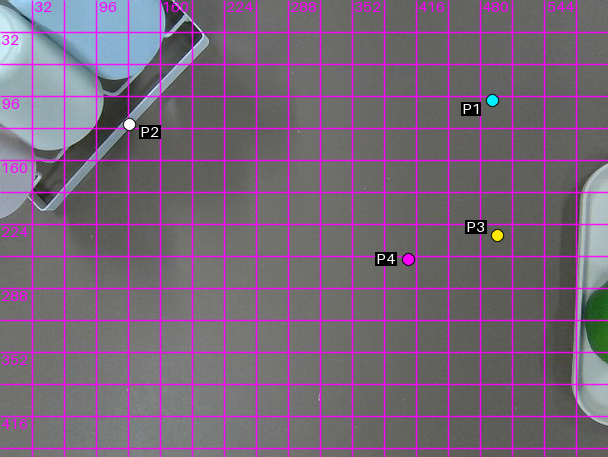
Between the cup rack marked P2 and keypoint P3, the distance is thirty-five centimetres.
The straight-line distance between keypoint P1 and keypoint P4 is fifteen centimetres.
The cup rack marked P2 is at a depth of forty-one centimetres.
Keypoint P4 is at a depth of thirty-nine centimetres.
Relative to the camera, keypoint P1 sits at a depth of thirty-eight centimetres.
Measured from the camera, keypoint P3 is thirty-eight centimetres away.
